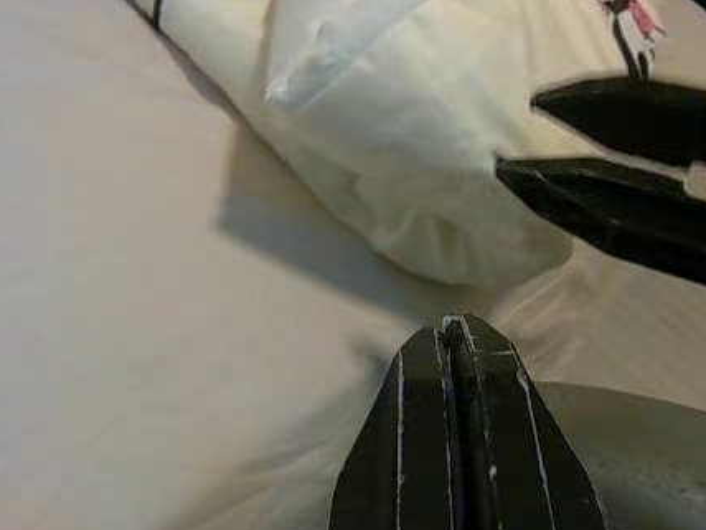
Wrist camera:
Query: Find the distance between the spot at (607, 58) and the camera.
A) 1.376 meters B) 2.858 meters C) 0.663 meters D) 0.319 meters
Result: D) 0.319 meters
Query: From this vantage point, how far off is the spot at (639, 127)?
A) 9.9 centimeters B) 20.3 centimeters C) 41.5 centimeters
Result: B) 20.3 centimeters
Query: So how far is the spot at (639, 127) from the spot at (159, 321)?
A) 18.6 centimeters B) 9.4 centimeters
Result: A) 18.6 centimeters
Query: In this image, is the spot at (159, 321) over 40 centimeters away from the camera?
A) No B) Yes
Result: A) No
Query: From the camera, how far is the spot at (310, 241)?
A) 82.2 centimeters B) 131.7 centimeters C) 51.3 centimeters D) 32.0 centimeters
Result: D) 32.0 centimeters
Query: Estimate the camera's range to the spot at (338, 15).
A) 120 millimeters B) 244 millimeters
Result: B) 244 millimeters
